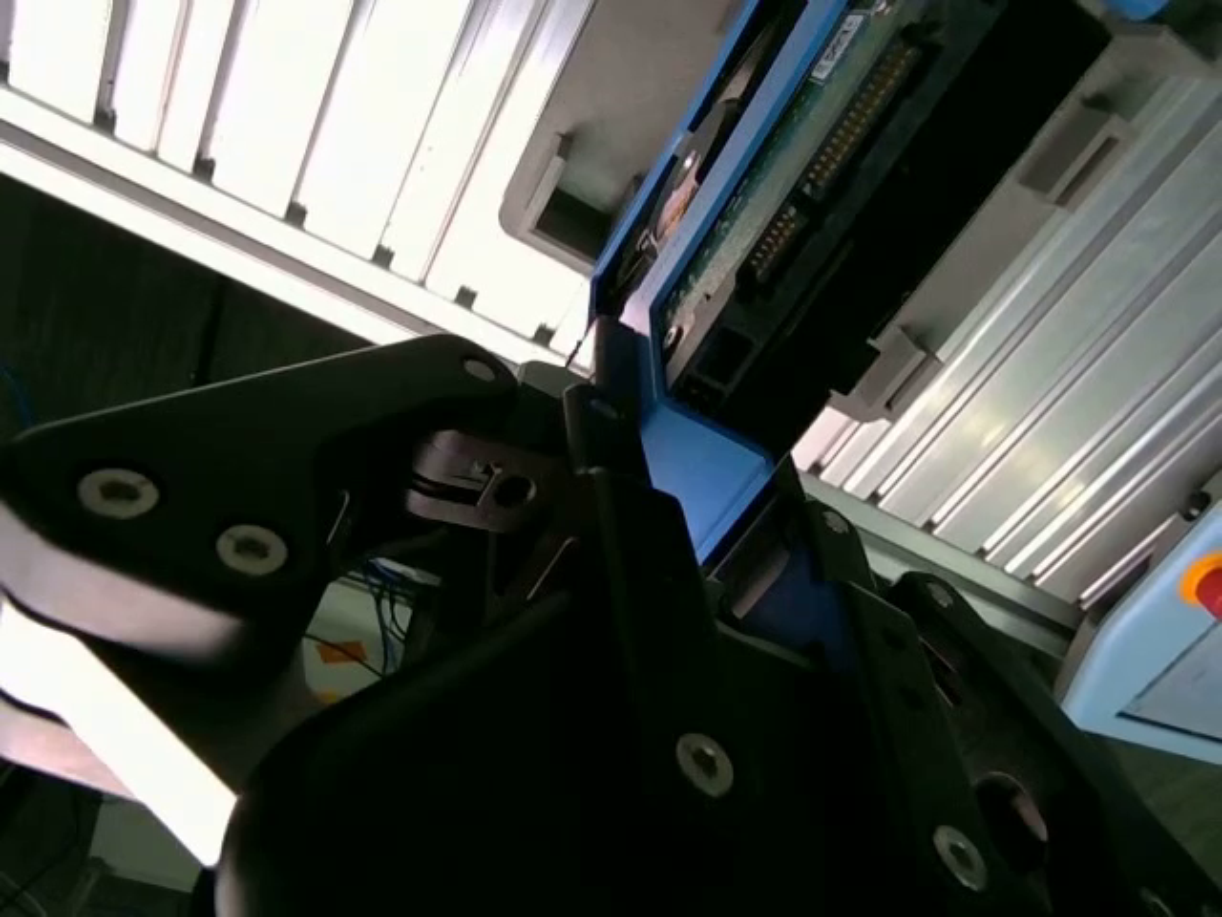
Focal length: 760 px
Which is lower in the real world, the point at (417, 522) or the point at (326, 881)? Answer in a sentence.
Of the point at (417, 522) and the point at (326, 881), the point at (417, 522) is lower.

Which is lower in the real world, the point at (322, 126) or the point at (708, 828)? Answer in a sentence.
The one that's lower is the point at (322, 126).

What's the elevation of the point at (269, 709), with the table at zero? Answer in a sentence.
Relative to the table, the height of the point at (269, 709) is 285 mm.

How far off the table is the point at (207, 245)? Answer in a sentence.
Measured up from the table, the point at (207, 245) is at 0 mm.

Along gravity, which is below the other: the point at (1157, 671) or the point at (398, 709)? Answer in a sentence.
The one that's lower is the point at (1157, 671).

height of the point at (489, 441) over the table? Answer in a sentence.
Relative to the table, the height of the point at (489, 441) is 240 mm.

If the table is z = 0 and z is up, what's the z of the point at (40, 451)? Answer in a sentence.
Relative to the table, the height of the point at (40, 451) is 273 mm.

